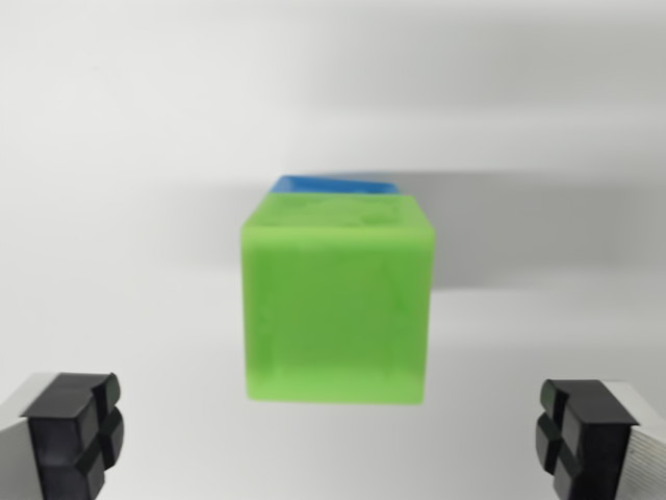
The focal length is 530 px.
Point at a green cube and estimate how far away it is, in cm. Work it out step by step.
Pixel: (338, 265)
Edges: (243, 295), (428, 300)
Span in pixels = sqrt((428 - 243)**2 + (300 - 295)**2) = 185 px
Real span ~ 5.2 cm
Depth = focal length * real span / span in pixels = 530 * 5.2 / 185 = 14.9 cm
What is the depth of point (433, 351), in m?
0.27
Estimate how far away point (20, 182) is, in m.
0.24
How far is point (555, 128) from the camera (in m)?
0.23
